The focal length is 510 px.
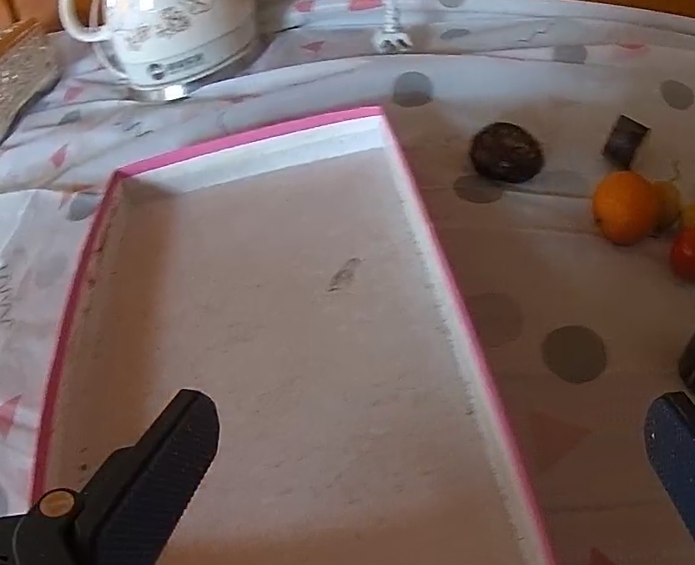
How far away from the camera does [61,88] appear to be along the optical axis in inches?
20.76

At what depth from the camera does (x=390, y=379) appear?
211mm

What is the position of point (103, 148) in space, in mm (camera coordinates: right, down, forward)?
(-210, -106, 389)

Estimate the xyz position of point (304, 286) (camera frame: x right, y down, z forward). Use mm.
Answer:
(-22, 2, 254)

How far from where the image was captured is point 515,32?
0.416m

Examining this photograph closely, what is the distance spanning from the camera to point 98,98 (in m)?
0.478

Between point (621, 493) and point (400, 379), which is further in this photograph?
point (400, 379)

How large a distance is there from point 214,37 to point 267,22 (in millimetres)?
105

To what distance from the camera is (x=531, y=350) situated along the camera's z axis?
212 millimetres

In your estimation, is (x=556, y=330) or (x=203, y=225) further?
(x=203, y=225)

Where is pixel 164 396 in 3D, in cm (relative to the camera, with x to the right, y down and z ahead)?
(-8.6, 5.3, 22.4)

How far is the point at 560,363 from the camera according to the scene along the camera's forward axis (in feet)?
0.671

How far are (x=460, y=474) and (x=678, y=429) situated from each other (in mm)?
106

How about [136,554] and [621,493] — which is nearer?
[136,554]

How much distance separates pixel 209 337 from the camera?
242mm

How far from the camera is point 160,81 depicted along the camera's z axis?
43.0 centimetres

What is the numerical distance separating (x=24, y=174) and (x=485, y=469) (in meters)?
0.458

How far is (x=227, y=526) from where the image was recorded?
0.180 m

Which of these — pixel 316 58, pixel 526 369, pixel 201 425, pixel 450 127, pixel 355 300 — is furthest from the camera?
pixel 316 58

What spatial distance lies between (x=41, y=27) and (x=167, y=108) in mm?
303

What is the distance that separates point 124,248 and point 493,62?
291mm

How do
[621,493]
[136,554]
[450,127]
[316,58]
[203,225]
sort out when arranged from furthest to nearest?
[316,58]
[450,127]
[203,225]
[621,493]
[136,554]

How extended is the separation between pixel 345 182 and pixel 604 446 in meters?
0.205
